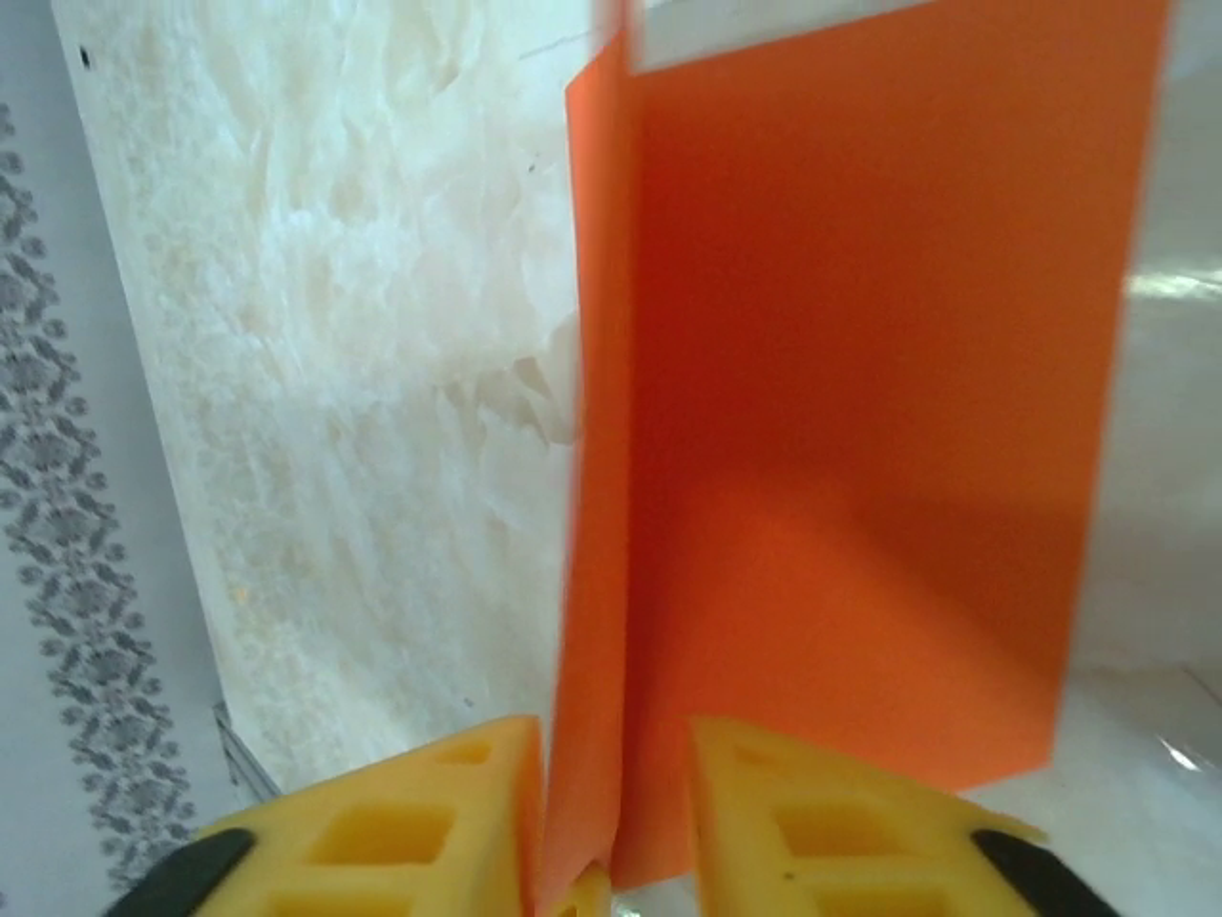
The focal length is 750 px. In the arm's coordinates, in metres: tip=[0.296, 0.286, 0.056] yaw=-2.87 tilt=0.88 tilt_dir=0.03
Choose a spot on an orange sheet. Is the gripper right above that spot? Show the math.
Orange sheet: pixel (854, 230)
Where the gripper would land: (827, 635)
Gap right in the image ~ 0.000 m
Gap up in the image ~ 0.063 m
Image right, in the arm's axes = (cos(yaw), sin(yaw)) = (cos(-2.87), sin(-2.87)) = (-0.963, -0.268)
Image up, in the arm's axes = (-sin(yaw), cos(yaw)) = (0.268, -0.963)
Move = gap right * image right + gap up * image up = 0.000 * (-0.963, -0.268) + 0.063 * (0.268, -0.963) = (0.017, -0.061) m
Goal = tip + move = (0.296, 0.286) + (0.017, -0.061) = (0.313, 0.225) m
Length of the move = sqrt(0.017**2 + (-0.061)**2) = 0.063 m
Lined up (within 0.02 m)? 0.063 >= 0.02, so no
